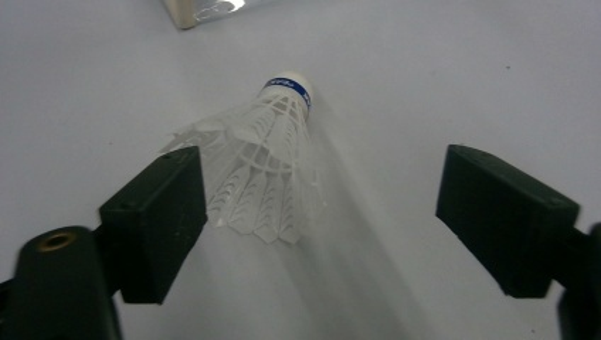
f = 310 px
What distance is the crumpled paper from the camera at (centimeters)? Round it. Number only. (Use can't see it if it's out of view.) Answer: can't see it
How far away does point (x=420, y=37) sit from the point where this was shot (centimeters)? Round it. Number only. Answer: 20
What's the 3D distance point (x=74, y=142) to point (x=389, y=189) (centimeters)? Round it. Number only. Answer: 16
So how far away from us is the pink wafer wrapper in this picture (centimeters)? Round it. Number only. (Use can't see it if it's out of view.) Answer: can't see it
